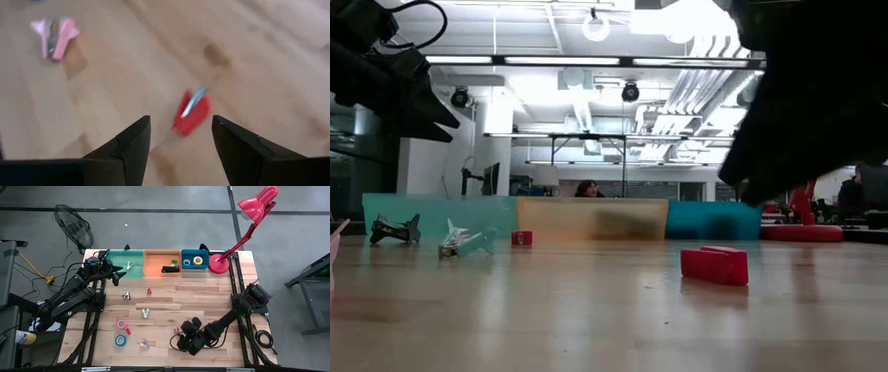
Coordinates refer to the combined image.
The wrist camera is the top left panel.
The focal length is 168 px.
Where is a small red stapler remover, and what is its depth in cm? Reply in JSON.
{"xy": [192, 110], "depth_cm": 14.4}
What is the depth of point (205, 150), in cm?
14.5
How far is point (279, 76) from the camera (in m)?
0.152
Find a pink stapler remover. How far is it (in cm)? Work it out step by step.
Pixel: (53, 29)
Endpoints: (41, 43), (78, 28)
Apparent span = sqrt((78 - 41)**2 + (43 - 28)**2) = 40 px
Physical span ~ 4.9 cm
Depth = focal length * physical span / apparent span = 168 * 4.9 / 40 = 20.6 cm
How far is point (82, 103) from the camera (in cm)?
18.6
